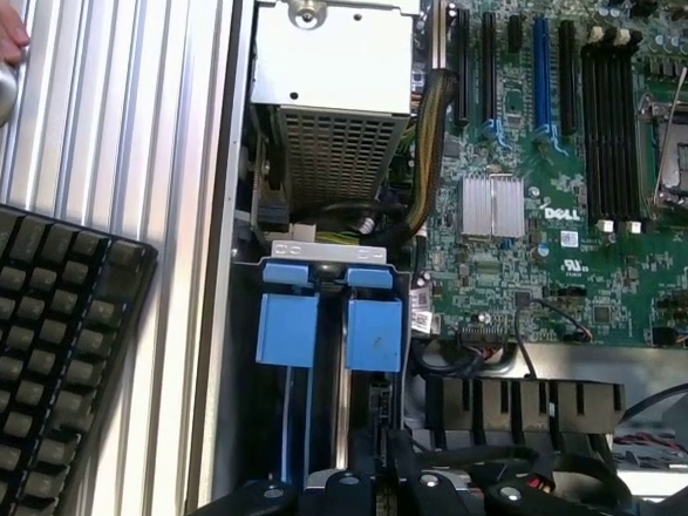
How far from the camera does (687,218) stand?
13.12 inches

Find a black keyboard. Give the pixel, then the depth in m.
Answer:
(38, 354), 0.277 m

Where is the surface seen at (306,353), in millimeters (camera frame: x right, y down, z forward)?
(-14, 35, 169)

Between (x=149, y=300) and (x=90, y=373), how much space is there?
0.208 feet

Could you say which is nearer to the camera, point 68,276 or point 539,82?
point 68,276

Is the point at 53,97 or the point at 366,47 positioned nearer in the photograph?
the point at 366,47

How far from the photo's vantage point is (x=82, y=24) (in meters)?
0.357

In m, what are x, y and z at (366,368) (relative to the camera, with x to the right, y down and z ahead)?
(0.008, 0.041, 0.169)

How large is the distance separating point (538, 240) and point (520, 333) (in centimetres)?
6.6

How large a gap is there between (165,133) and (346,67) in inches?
8.50

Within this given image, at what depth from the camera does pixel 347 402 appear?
173 mm

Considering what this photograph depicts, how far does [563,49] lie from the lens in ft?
1.144

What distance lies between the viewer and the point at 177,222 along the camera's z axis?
1.103 feet

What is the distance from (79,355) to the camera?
28.3 cm

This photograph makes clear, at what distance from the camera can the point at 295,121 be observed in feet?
0.611

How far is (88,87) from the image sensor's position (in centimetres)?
34.9

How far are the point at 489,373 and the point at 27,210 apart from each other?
1.093ft

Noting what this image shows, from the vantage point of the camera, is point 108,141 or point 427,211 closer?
point 427,211
